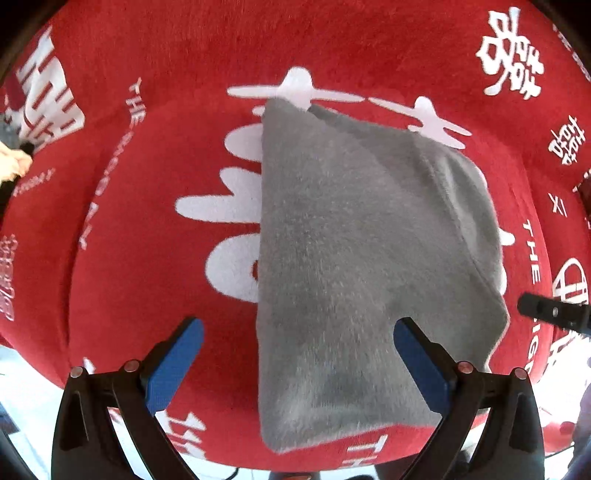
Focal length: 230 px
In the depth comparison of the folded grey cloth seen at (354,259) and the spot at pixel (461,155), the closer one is the folded grey cloth seen at (354,259).
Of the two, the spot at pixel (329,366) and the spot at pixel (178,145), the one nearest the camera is the spot at pixel (329,366).
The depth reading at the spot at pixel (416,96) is 253 millimeters.
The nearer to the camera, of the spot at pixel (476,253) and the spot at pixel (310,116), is the spot at pixel (476,253).
